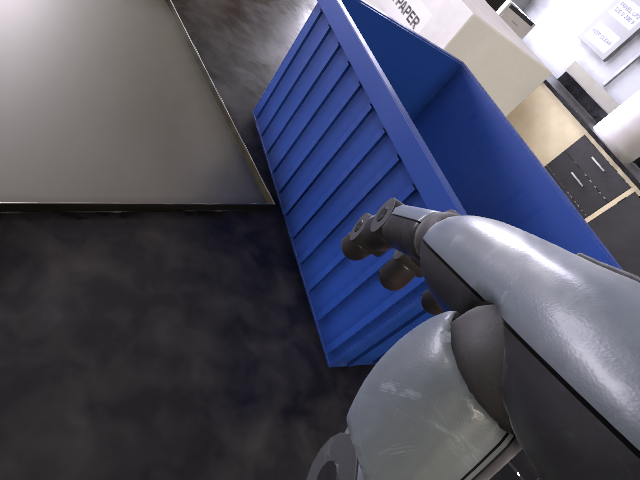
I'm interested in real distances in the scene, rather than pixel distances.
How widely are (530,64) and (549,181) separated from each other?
0.424 meters

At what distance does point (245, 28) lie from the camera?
0.892 metres

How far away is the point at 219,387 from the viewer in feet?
1.300

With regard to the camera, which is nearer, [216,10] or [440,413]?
[440,413]

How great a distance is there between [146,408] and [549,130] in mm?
4017

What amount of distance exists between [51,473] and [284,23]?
100.9 cm

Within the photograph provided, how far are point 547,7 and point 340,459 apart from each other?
5491 mm

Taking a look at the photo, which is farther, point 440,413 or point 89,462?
point 89,462

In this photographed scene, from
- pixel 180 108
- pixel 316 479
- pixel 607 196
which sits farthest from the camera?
pixel 607 196

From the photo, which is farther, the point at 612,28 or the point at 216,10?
the point at 612,28

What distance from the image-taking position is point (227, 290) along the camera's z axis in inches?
18.39

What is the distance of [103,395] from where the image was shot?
33.9 centimetres

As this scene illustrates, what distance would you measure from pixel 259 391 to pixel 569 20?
511.6 centimetres

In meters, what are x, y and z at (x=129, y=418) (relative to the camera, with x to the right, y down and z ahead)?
(-0.150, 0.141, 0.339)

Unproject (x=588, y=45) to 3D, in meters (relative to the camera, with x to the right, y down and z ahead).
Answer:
(2.504, -1.814, 4.013)

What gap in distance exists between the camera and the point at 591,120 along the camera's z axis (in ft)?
12.231

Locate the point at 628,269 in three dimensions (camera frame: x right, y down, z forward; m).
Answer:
(2.180, 0.208, 3.041)

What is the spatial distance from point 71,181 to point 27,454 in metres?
0.257

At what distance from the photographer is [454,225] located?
118mm

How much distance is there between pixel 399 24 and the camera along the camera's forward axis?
65.5 centimetres

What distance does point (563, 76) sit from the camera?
419.5cm

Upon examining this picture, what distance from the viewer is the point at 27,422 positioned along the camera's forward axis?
302mm

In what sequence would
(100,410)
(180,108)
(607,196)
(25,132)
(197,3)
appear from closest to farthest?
(100,410) < (25,132) < (180,108) < (197,3) < (607,196)
